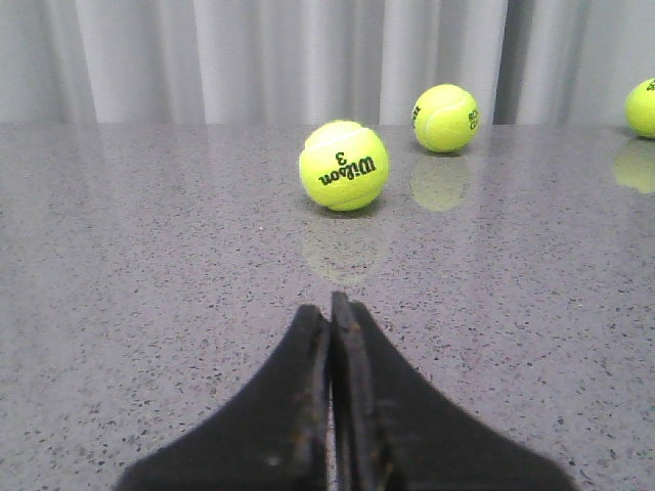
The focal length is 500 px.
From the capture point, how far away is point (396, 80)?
2.031ft

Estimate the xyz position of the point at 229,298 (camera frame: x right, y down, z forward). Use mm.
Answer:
(-55, 42, 282)

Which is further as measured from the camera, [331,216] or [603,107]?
[603,107]

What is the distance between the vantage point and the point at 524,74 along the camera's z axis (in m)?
0.627

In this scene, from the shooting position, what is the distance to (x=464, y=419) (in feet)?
0.226

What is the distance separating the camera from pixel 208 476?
53 millimetres

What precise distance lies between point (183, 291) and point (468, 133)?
1.073ft

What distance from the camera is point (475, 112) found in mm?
496

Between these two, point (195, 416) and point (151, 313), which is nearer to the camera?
point (195, 416)

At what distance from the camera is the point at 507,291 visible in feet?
0.929

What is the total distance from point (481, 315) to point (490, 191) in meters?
0.186

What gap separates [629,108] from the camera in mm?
554

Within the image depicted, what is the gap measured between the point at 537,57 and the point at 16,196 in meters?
0.579

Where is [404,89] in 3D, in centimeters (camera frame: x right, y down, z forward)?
(9.5, -16.6, 62.5)

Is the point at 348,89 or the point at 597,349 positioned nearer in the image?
the point at 597,349

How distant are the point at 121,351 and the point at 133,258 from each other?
0.319ft

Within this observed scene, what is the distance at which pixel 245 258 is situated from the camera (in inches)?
12.77

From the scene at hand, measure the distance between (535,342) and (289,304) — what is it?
126 mm

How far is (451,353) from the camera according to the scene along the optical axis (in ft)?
0.771

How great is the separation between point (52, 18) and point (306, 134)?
35.9 centimetres

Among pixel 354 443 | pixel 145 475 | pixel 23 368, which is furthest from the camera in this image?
pixel 23 368

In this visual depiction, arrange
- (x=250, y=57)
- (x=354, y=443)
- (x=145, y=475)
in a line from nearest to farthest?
1. (x=145, y=475)
2. (x=354, y=443)
3. (x=250, y=57)

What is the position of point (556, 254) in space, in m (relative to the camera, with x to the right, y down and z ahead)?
(0.145, 0.020, 0.322)
